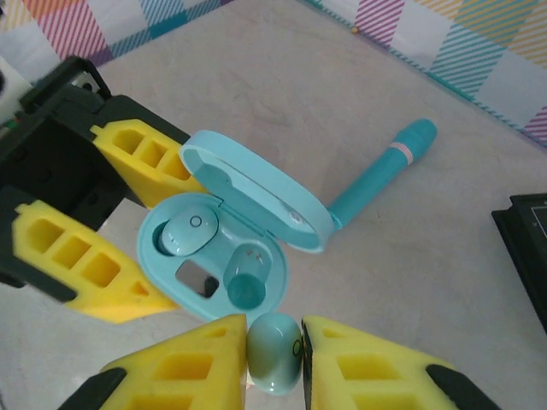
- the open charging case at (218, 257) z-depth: 12.4 cm
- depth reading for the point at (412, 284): 38.7 cm
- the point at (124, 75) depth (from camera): 57.2 cm
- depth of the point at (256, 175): 10.0 cm
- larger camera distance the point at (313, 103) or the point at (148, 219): the point at (313, 103)
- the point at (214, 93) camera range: 54.7 cm
